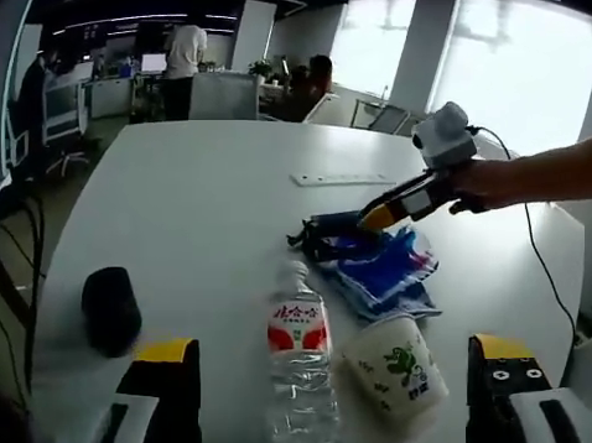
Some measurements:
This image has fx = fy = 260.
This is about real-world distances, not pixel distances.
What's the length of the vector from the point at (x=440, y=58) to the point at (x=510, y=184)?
Just about 3.044 metres.

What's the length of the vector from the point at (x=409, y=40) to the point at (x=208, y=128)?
Just about 3.149 metres.

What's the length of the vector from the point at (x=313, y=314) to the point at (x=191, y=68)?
Just about 2.702 metres.

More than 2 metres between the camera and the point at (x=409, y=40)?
Yes

